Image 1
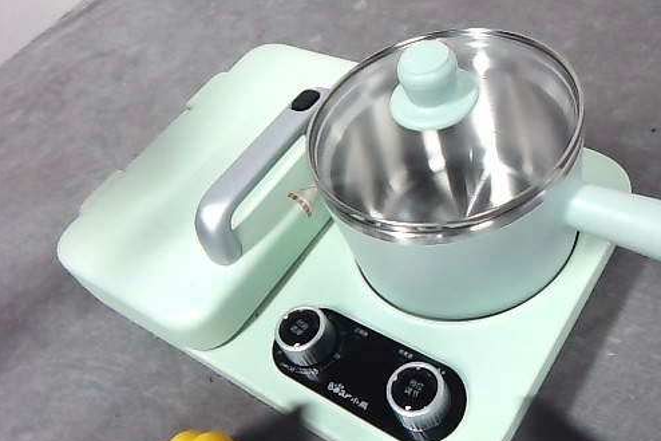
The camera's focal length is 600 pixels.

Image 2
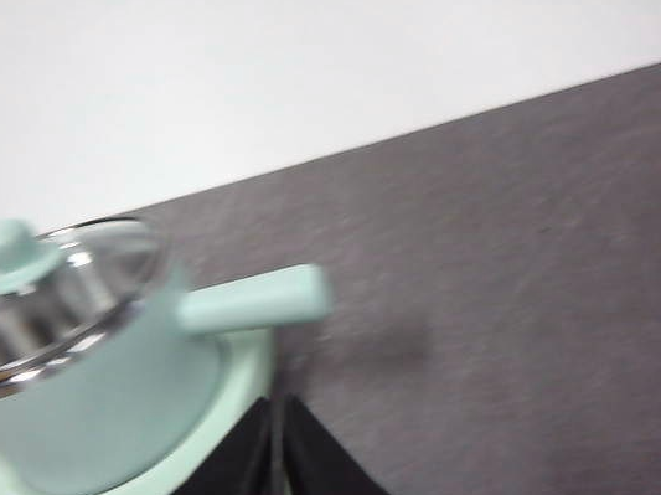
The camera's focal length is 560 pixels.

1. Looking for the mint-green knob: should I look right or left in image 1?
Right
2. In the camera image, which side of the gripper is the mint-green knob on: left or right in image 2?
Left
